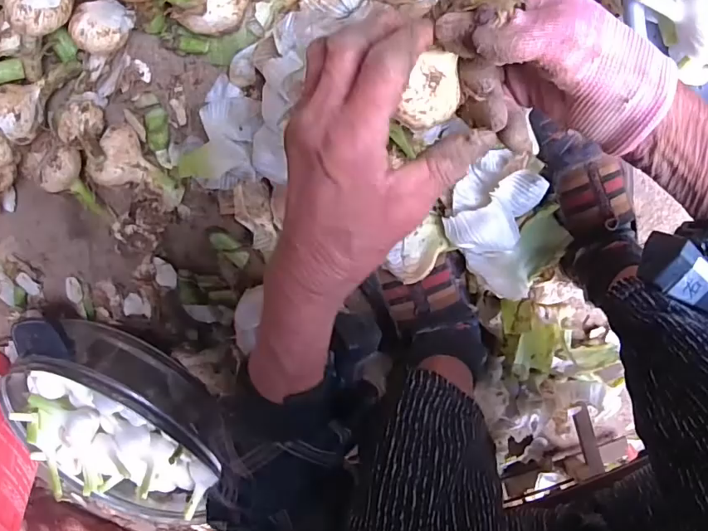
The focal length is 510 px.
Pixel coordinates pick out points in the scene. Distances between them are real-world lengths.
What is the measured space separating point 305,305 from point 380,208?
6.1 centimetres

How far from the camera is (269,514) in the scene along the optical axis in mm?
271

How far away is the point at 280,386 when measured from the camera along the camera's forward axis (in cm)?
25.8

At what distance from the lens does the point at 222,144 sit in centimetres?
34.2

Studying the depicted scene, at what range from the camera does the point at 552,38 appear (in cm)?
18.1

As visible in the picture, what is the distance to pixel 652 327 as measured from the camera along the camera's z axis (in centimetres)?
22.4

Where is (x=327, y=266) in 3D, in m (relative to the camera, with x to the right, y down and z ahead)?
(-0.012, 0.000, 0.228)

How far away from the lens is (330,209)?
0.217 meters

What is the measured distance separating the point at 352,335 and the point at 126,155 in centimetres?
22.7

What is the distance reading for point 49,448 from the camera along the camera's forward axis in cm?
50.7

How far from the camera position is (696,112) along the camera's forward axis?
0.625 feet

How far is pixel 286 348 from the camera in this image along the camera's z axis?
25.3 centimetres

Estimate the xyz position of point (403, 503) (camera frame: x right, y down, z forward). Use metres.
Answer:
(0.020, 0.111, 0.217)

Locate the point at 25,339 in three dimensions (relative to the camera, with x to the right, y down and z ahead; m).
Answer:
(-0.339, 0.082, 0.438)
